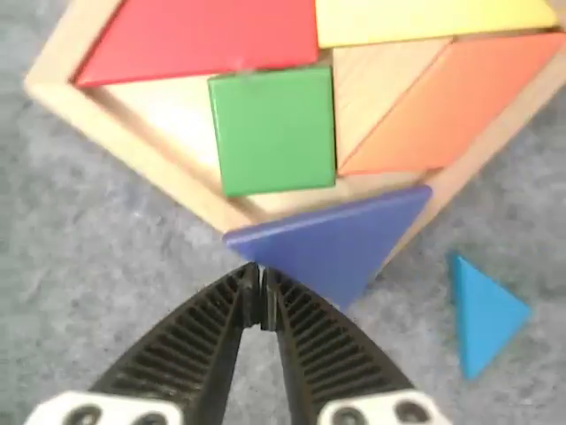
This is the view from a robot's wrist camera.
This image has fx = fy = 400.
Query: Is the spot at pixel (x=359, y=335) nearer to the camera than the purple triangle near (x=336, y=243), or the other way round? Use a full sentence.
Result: Looking at the purple triangle near (x=336, y=243) and the spot at pixel (x=359, y=335), the camera sits closer to the spot at pixel (x=359, y=335).
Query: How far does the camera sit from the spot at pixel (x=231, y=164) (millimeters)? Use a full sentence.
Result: The camera sees the spot at pixel (x=231, y=164) at a depth of 120 mm.
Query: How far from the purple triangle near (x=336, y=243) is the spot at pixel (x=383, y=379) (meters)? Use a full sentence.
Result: The purple triangle near (x=336, y=243) lies at a distance from the spot at pixel (x=383, y=379) of about 0.049 m.
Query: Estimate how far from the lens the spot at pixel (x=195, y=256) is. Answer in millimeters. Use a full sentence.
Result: The range from the camera to the spot at pixel (x=195, y=256) is 141 mm.
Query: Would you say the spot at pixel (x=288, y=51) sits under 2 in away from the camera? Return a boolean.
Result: False
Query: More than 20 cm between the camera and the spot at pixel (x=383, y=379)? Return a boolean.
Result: False
